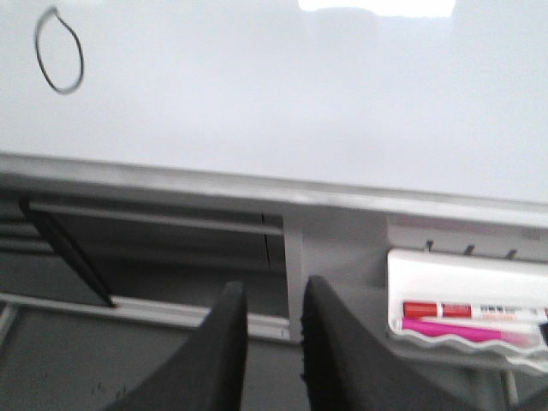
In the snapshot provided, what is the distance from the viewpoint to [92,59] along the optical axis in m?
0.32

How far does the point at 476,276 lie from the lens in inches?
17.30

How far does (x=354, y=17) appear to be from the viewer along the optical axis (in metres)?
0.27

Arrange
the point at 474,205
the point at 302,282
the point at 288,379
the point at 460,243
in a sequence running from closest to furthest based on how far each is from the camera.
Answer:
the point at 474,205
the point at 460,243
the point at 302,282
the point at 288,379

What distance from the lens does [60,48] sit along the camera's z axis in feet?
1.04

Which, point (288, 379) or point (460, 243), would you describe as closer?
point (460, 243)

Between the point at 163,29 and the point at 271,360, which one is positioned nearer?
the point at 163,29

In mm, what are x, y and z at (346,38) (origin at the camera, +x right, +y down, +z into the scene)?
(45, -104, 278)

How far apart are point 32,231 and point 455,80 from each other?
1.615 ft

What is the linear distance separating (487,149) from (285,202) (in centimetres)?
15.0

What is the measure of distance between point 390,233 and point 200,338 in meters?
0.36

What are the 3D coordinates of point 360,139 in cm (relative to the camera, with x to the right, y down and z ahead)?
(6.0, -4.2, 30.5)

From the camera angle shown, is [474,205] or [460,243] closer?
[474,205]

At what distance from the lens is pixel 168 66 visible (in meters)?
0.31

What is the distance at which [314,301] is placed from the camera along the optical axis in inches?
3.87

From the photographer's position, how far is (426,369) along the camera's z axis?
1.03 m

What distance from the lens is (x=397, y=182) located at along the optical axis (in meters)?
0.31

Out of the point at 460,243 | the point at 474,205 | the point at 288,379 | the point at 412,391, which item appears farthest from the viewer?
the point at 288,379

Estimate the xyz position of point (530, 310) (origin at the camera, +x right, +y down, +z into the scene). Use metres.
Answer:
(0.245, 0.110, 0.410)

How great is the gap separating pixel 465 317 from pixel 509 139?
198mm

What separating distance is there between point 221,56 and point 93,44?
9.7cm

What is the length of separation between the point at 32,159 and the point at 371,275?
14.38 inches

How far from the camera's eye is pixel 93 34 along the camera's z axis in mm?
309
